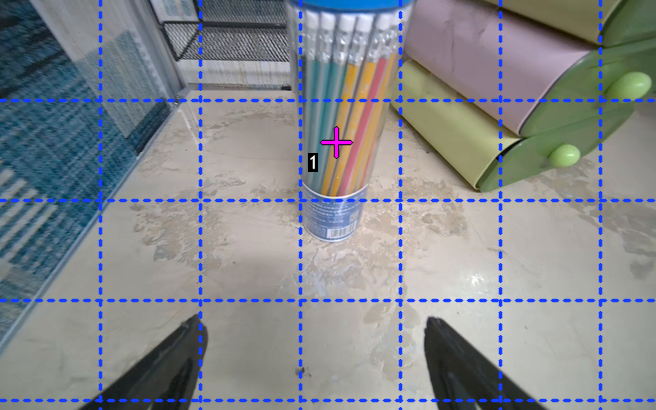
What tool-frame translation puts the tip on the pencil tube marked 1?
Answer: Right by 1.3 centimetres, up by 5.0 centimetres and forward by 9.3 centimetres.
